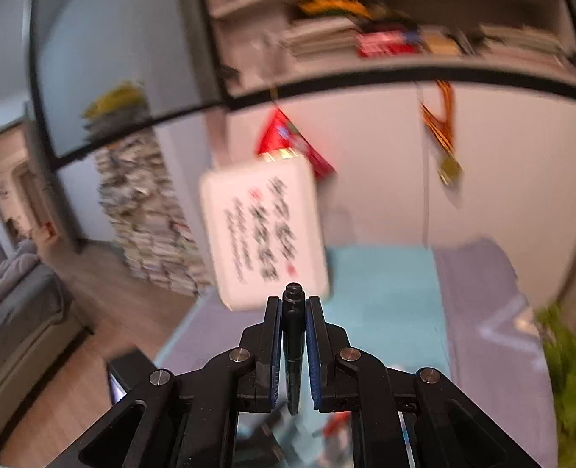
Which one is less deep in the scene, pixel (382,338) or pixel (345,81)?
[A] pixel (345,81) [B] pixel (382,338)

B

what is distance of pixel (177,186) to the camera
[A] 172.1 cm [B] 82.1 cm

B

How far back from the lens is pixel (380,158)?
[A] 59.0 cm [B] 26.9 cm

A

What's the camera's distance to pixel (403,73)?
[A] 21.7 cm [B] 47.6 cm

B

Work out how far pixel (400,275) is from the camera's viewpoint.
[A] 86.5 cm [B] 42.8 cm

B

Judging from the image, how far is pixel (400,275) from pixel (403,73)?
[A] 31.3 cm [B] 45.0 cm

B

What's the z-distance of pixel (365,54) from the camera?
[A] 48.6 cm [B] 471.8 cm [C] 103.7 cm [D] 221.2 cm

A

